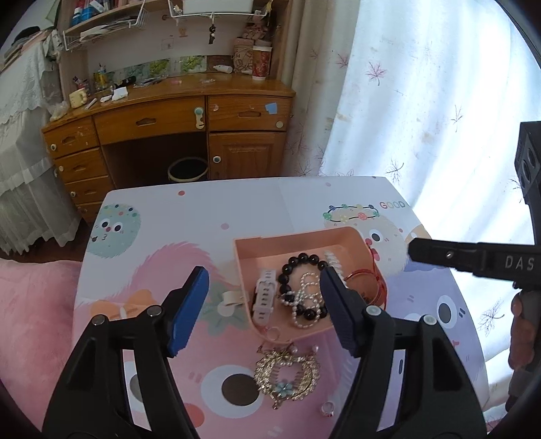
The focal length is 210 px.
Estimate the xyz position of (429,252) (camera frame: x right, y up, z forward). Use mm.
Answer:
(122, -30, 117)

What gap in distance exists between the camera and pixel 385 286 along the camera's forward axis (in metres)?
0.22

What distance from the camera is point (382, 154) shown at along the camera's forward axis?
49.3 centimetres

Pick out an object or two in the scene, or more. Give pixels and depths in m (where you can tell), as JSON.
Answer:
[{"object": "red cord bracelet", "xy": [368, 280]}, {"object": "small silver ring", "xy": [327, 409]}, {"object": "ornate gold hair comb", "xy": [287, 375], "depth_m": 0.180}]

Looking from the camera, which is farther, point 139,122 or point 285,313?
point 139,122

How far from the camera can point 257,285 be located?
0.653ft

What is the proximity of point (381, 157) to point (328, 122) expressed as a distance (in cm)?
19.8

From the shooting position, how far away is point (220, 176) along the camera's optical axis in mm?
940

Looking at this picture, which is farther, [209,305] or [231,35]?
[231,35]

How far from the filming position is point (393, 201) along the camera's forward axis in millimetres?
417

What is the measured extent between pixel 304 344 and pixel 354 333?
0.596 ft

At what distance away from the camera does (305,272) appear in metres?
0.28

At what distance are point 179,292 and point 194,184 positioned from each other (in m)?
0.32

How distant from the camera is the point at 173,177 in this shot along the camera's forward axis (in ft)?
3.43

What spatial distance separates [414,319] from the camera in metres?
0.23

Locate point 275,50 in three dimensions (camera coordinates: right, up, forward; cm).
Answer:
(5.0, 86.2, 86.0)

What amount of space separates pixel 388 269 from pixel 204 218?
316mm

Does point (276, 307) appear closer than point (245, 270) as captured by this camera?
Yes
